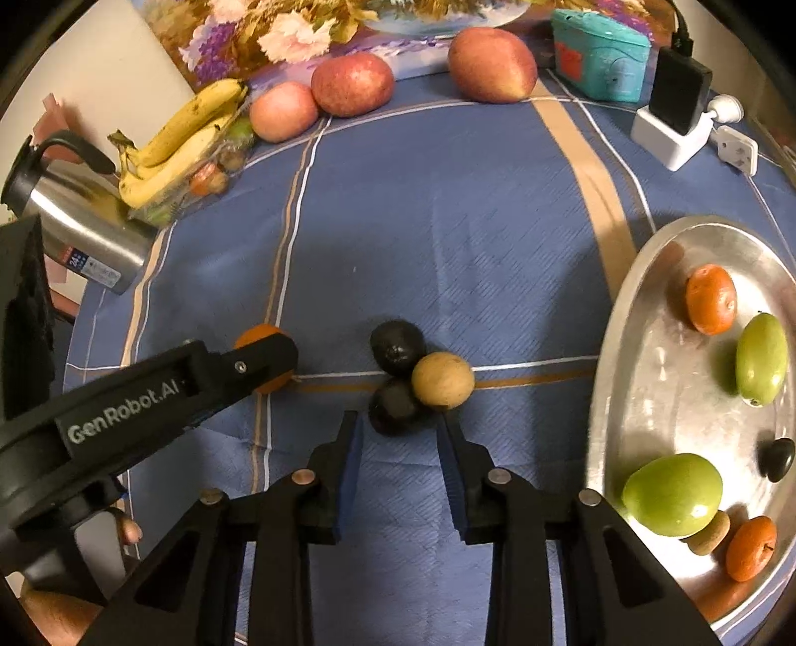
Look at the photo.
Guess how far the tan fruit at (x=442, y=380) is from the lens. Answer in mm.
123

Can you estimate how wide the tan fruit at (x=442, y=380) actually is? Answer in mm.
26

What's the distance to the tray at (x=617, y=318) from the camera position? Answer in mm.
97

